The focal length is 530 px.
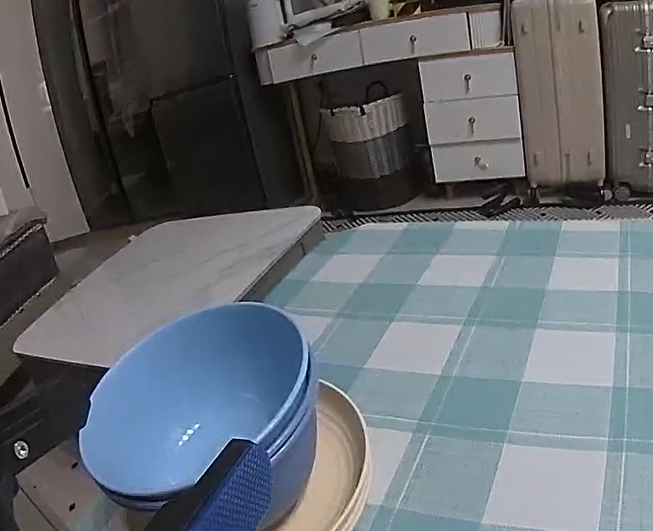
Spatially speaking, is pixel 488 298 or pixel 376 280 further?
pixel 376 280

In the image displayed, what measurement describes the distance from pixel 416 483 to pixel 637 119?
1643 millimetres

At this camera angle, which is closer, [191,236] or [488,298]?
[488,298]

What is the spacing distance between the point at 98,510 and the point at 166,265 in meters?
0.774

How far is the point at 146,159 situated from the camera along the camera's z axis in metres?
2.482

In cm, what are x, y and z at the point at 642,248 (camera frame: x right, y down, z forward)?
(36.6, -2.4, 53.4)

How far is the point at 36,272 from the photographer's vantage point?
1616mm

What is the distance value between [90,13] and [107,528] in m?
2.570

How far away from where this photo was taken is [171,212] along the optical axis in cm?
256.5

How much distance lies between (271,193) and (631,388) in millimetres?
1997

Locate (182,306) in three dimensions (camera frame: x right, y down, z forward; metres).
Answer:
(-0.265, 0.068, 0.926)

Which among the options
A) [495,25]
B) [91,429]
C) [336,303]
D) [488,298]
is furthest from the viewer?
[495,25]

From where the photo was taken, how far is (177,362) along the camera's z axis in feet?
1.258

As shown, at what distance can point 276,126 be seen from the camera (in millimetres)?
2262

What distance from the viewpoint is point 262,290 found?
960mm

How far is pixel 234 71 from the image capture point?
6.598ft

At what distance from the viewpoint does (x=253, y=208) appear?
2285 millimetres

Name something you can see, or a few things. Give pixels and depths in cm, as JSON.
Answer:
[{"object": "bowls", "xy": [206, 393], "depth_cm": 38.4}]
